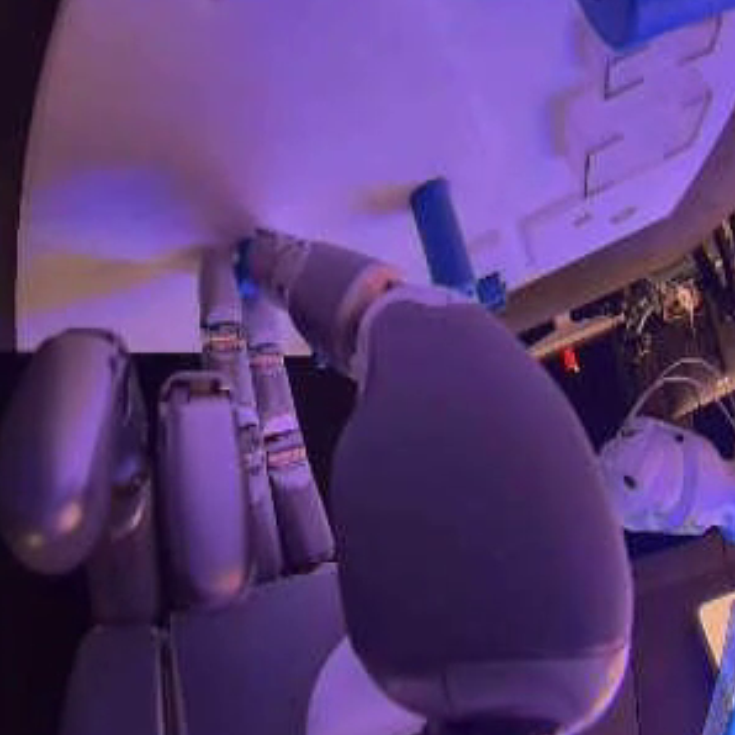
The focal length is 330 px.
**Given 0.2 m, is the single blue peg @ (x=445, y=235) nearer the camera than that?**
yes

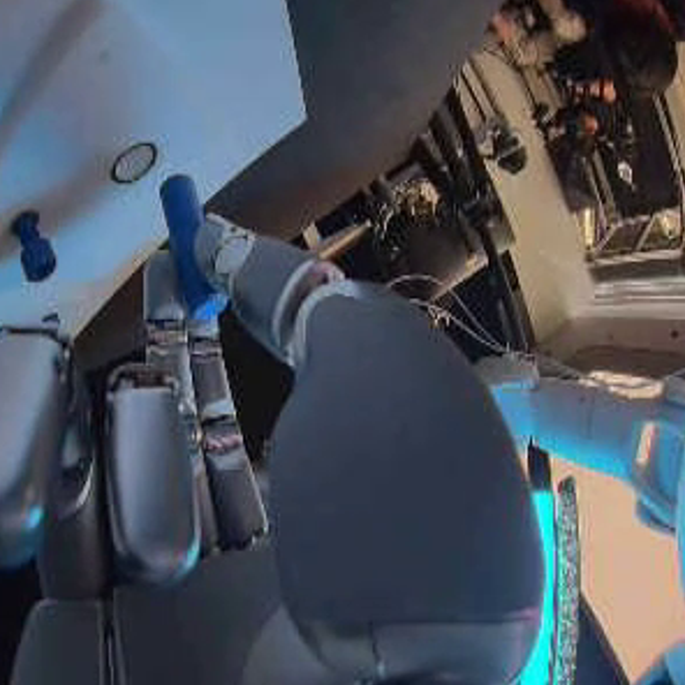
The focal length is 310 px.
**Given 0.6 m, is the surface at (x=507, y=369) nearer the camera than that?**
yes

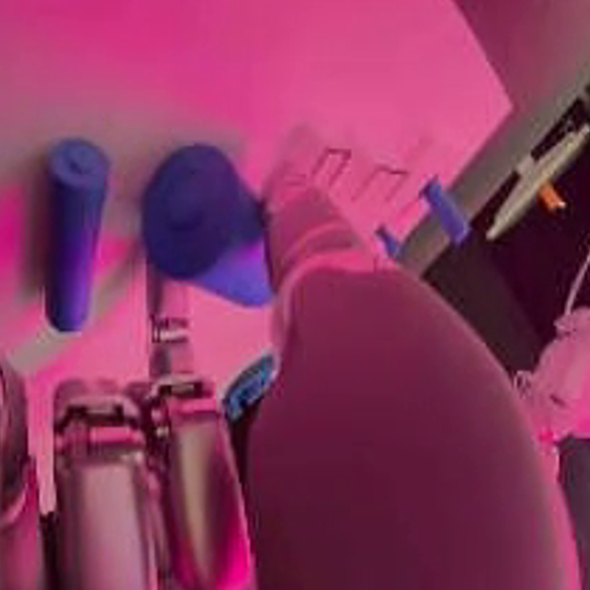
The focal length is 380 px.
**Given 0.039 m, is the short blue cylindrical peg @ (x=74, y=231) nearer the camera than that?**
no

